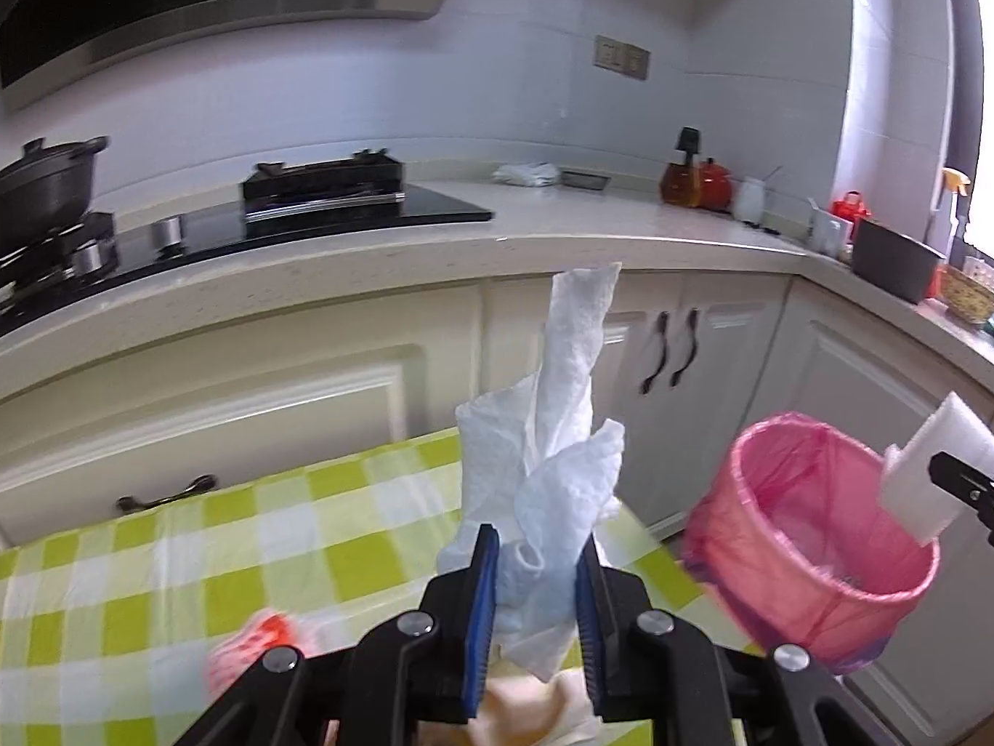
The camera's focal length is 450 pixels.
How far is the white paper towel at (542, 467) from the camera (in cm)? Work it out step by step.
Physical size ≈ 4.7 cm
Edges: (462, 457), (617, 477)
Size in pixels = √((617 − 462)² + (477 − 457)²) = 156 px
Depth = focal length × physical size ÷ size in pixels = 450 × 4.7 ÷ 156 = 13.6 cm
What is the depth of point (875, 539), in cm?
37.9
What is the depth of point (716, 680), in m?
0.062
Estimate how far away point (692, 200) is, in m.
0.851
